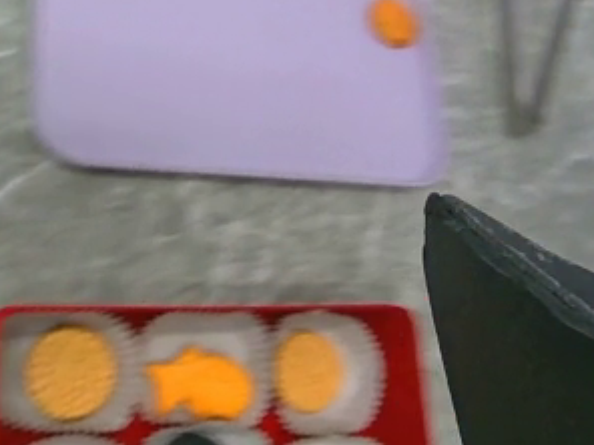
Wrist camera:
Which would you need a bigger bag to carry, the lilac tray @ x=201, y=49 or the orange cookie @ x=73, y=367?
The lilac tray.
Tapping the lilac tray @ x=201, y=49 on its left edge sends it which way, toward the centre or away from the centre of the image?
Toward the centre.
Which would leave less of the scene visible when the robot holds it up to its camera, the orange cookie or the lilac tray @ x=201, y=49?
The lilac tray.
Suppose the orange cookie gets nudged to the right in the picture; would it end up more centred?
Yes.
